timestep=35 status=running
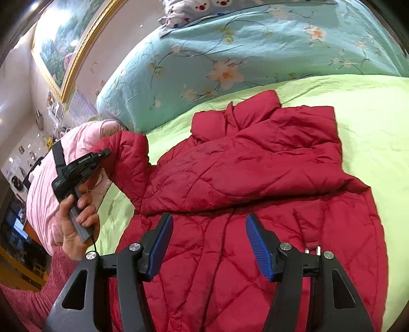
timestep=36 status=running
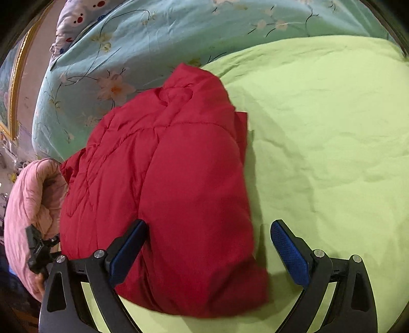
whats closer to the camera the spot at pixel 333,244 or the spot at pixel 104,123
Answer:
spot at pixel 333,244
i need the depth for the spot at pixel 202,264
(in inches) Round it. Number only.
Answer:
3
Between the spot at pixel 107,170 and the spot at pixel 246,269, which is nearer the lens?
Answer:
spot at pixel 246,269
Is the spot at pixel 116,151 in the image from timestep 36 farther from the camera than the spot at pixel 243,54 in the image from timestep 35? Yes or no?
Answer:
no
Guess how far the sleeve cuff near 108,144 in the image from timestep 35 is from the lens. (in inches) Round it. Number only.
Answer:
12
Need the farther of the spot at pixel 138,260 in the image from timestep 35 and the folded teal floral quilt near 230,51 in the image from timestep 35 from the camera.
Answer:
folded teal floral quilt near 230,51 in the image from timestep 35
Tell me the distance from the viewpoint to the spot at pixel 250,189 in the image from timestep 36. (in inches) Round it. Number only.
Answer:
6
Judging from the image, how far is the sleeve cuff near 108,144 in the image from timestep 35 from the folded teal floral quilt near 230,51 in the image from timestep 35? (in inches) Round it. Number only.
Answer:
16
